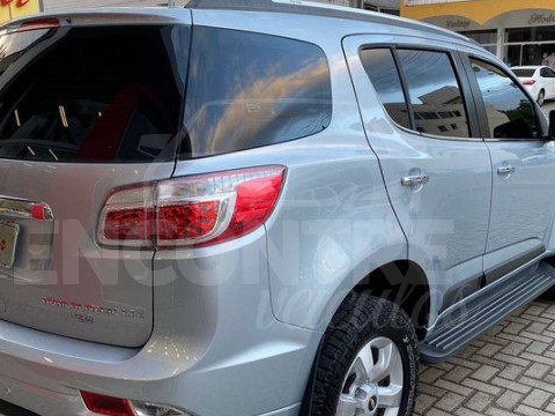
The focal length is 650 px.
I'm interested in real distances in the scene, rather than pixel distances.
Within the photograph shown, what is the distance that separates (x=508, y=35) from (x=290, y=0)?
112ft

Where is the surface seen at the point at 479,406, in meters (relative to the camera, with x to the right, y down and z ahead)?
(1.03, 1.01, 3.31)

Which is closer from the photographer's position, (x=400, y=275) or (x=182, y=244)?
(x=182, y=244)

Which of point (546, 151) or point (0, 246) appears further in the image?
point (546, 151)

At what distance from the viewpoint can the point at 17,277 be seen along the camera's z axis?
2.24 meters

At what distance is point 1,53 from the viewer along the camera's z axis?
260 cm

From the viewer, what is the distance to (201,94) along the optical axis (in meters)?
2.07

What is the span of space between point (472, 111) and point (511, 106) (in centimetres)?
59

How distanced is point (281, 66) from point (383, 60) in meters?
0.68

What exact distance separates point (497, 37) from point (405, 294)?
111 feet

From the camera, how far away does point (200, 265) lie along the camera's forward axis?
194 centimetres

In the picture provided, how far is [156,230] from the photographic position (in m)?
1.97

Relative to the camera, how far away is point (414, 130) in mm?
2897

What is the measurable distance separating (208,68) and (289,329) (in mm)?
896

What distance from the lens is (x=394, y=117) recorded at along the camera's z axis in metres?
2.79

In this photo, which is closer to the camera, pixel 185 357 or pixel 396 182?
pixel 185 357

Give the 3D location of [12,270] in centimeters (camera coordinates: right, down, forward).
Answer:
(-93, 22, 225)

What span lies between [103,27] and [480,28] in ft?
115

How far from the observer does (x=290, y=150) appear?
2239 mm

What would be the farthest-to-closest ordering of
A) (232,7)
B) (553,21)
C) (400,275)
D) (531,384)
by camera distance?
(553,21) → (531,384) → (400,275) → (232,7)

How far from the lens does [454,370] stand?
3.74 meters

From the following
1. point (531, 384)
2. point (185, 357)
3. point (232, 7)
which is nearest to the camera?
point (185, 357)

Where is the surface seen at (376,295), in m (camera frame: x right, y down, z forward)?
(0.40, 0.35, 2.64)
